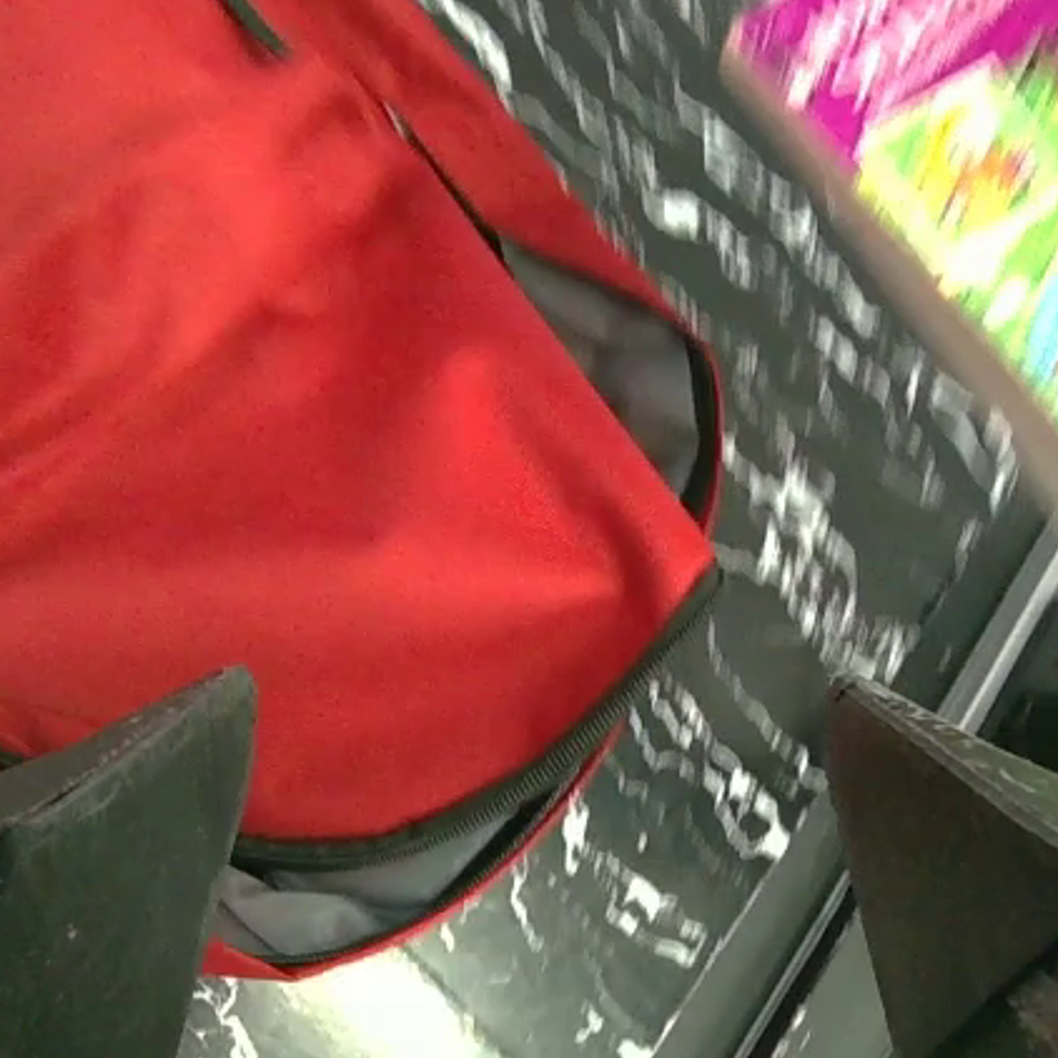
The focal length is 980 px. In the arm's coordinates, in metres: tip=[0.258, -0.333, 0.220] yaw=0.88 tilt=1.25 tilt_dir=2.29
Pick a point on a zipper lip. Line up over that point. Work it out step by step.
Zipper lip: pixel (607, 725)
Spot straight below the gripper: (305, 799)
Offset right in the image ≈ 0.073 m
Offset up in the image ≈ 0.020 m
Image right, in the arm's axes = (cos(yaw), sin(yaw)) = (cos(0.88), sin(0.88)) = (0.637, 0.771)
Image up, in the arm's axes = (-sin(yaw), cos(yaw)) = (-0.771, 0.637)
Move = offset right * image right + offset up * image up = 0.073 * (0.637, 0.771) + 0.020 * (-0.771, 0.637) = (0.031, 0.069) m
New position = tip + move = (0.258, -0.333) + (0.031, 0.069) = (0.289, -0.264) m
Distance to move = sqrt(0.031^2 + 0.069^2) = 0.076 m
Lined up already (within 0.02 m)? 0.076 >= 0.02, so no
